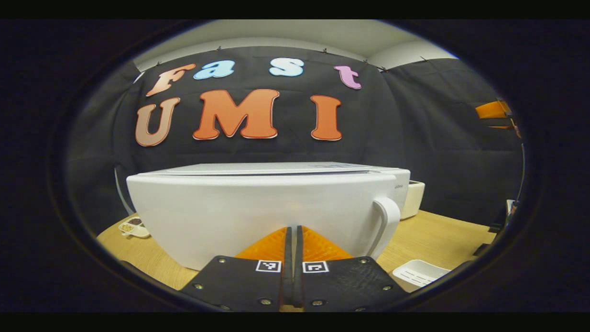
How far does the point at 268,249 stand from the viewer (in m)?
0.10

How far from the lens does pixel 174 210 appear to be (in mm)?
124

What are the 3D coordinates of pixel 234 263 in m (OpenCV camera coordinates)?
(-0.037, 0.068, 0.071)

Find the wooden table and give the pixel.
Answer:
[434,237]

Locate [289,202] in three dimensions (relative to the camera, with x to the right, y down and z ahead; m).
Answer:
(-0.006, 0.038, 0.139)

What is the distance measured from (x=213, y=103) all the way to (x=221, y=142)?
219 millimetres

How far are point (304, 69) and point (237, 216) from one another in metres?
0.76

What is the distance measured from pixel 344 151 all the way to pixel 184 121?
725mm

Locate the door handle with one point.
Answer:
(386, 222)

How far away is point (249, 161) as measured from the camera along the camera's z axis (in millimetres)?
563

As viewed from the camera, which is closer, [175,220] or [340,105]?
[175,220]

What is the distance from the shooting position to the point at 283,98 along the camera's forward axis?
1.909ft

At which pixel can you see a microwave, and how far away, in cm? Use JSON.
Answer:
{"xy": [272, 209], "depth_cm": 13.8}

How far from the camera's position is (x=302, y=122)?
1.924 ft

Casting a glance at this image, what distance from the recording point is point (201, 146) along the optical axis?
54.6cm

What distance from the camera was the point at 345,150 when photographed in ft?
1.97

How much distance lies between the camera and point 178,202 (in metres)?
0.12

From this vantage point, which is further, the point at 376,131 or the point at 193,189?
the point at 376,131

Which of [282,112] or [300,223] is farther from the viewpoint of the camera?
[282,112]

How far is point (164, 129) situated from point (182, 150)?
183mm
